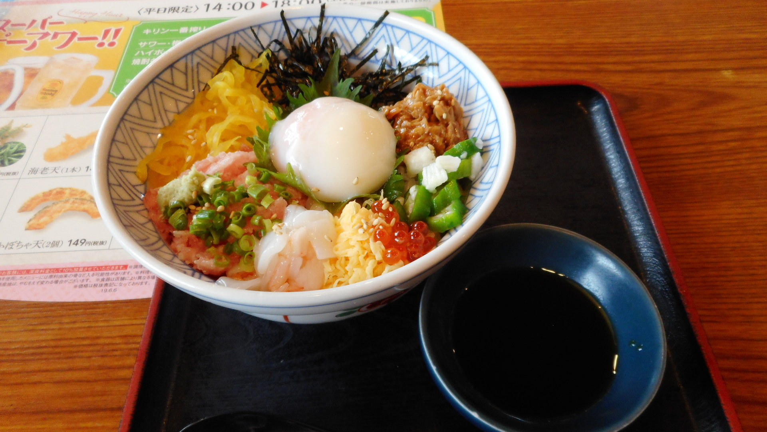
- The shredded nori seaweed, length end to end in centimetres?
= 9.1
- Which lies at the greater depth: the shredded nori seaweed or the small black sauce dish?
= shredded nori seaweed
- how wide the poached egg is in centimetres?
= 4.4
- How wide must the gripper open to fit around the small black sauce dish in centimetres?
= 9.2
